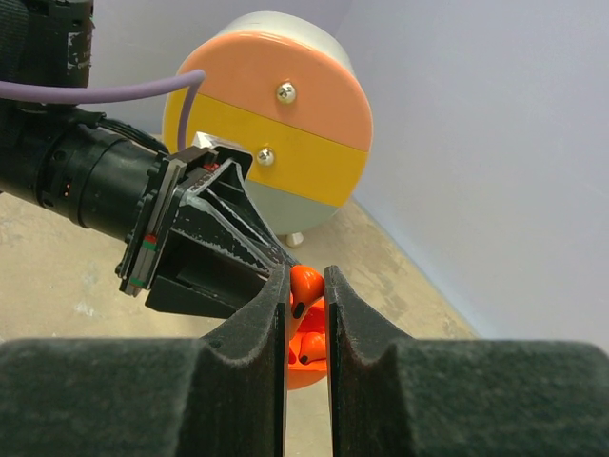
I'm trying to tell which is farther from the camera, point x=292, y=284 or point x=187, y=343. Point x=292, y=284 is farther.
which is deeper point x=46, y=103 or point x=134, y=15 Point x=134, y=15 sits farther back.
How far from point x=402, y=170 is point x=292, y=284 in meters? Just about 0.540 meters.
Work out how far point x=572, y=24 is from the camera's viewpoint. (in meters) 0.433 meters from the camera.
What's the depth of point x=54, y=94 in this frame in meters? Looks like 0.171 meters.
Can you tell how far point x=402, y=170 is from the camera in meters? Depth: 0.648 meters.
Distance of point x=46, y=103 relative to point x=187, y=343 in meters? Estimated: 0.193 meters.
How long would a straight line from point x=134, y=15 to point x=54, y=94 be in meters? 0.450 meters or so.
